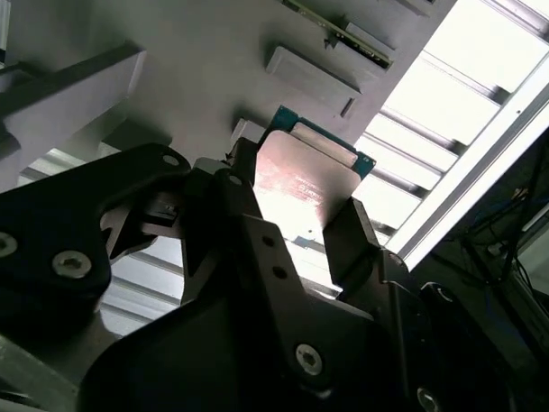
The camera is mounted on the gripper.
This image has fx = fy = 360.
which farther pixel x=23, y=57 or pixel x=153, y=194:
pixel x=23, y=57
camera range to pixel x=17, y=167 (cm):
11.2
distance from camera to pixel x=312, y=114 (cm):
22.7
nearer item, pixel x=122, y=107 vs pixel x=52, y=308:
pixel x=52, y=308
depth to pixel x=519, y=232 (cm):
100.0
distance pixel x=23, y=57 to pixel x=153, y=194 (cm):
18.6
